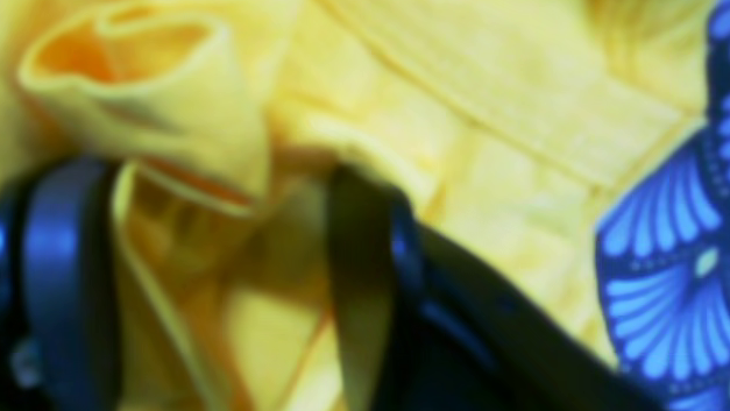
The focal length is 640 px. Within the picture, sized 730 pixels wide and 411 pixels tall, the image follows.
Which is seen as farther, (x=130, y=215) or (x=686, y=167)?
(x=686, y=167)

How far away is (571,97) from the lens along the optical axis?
0.109m

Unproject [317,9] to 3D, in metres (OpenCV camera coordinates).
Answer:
(-0.008, -0.029, 0.098)

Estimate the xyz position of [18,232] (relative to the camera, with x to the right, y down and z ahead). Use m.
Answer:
(-0.045, 0.003, 0.076)

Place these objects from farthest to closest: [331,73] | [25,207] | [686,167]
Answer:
[686,167] > [331,73] > [25,207]

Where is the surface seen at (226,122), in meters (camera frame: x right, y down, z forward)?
(-0.021, -0.012, 0.094)

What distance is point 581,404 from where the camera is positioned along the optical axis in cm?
6.8

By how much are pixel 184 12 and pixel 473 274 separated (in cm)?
5.5

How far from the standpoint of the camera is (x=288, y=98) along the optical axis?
99 mm

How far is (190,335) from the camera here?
98 millimetres

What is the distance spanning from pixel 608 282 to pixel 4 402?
0.368 feet

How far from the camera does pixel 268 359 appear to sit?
10.5cm

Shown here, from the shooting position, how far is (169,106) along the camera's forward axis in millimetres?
90

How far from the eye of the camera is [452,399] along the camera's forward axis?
0.273ft

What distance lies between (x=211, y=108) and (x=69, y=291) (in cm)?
3.4

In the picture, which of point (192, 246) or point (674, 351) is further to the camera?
point (674, 351)

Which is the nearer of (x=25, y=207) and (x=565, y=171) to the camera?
(x=25, y=207)

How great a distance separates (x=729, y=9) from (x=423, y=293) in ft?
0.273

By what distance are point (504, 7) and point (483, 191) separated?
2.8cm

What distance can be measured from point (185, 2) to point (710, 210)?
106mm

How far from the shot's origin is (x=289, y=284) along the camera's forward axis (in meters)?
0.105

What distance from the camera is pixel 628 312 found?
0.139 meters

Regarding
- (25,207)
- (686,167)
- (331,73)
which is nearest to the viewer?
(25,207)
